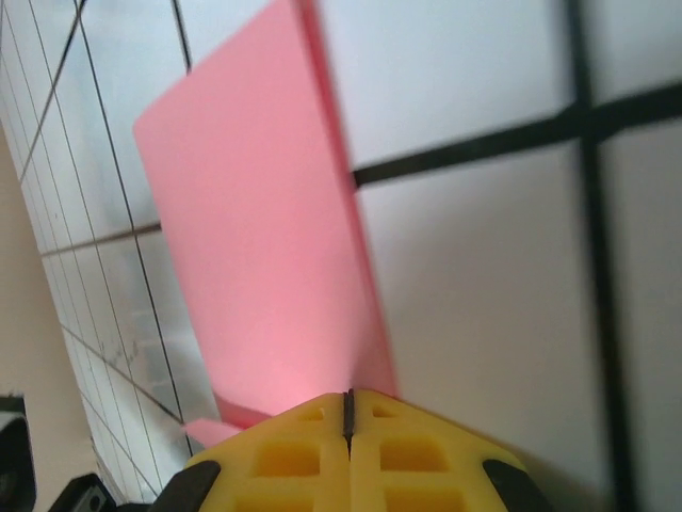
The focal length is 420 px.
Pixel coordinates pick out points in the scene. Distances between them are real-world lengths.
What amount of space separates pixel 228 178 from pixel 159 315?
11.7cm

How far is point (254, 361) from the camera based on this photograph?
0.127 metres

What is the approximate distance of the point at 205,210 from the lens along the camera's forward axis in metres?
0.128

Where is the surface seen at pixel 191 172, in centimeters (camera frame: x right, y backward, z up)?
(-4.6, -12.9, 2.7)

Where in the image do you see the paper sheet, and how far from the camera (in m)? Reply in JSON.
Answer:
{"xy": [266, 245], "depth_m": 0.105}

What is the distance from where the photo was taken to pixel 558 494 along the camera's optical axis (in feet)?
0.206

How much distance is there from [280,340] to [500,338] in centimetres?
6.3

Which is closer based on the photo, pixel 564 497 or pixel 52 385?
pixel 564 497

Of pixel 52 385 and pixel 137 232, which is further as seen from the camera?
pixel 52 385

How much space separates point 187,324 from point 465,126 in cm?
14.8

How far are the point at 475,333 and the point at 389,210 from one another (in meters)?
0.026

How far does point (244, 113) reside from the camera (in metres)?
0.099

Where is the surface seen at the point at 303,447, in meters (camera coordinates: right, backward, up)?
(-0.006, -0.070, -0.031)

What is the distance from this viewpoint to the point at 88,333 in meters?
0.403

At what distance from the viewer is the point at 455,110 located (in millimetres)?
61

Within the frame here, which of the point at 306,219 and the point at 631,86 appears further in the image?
the point at 306,219

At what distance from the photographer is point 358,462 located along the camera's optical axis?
6.3 centimetres

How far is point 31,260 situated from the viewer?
0.609 metres
